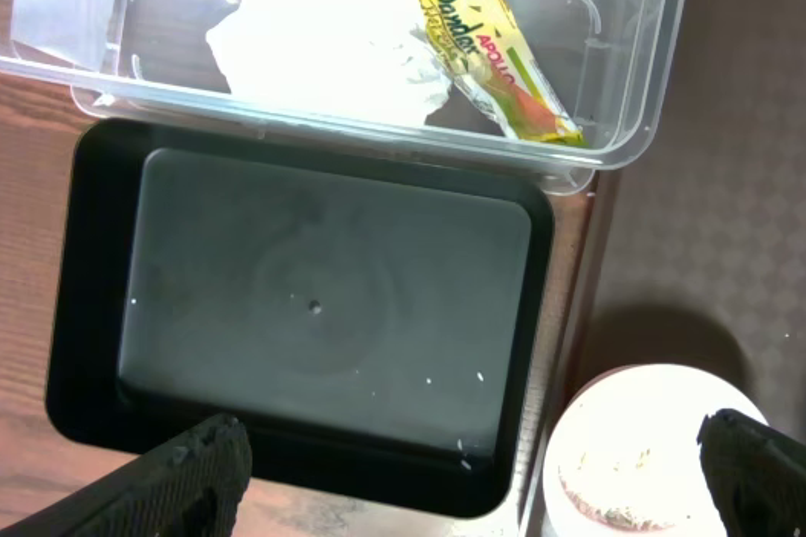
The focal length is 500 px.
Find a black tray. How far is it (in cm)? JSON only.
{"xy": [302, 285], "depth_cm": 31.0}
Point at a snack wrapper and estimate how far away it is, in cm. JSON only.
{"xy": [477, 42], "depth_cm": 27.6}
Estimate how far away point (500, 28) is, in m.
0.278
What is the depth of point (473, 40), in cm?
27.5
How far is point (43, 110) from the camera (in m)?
0.322
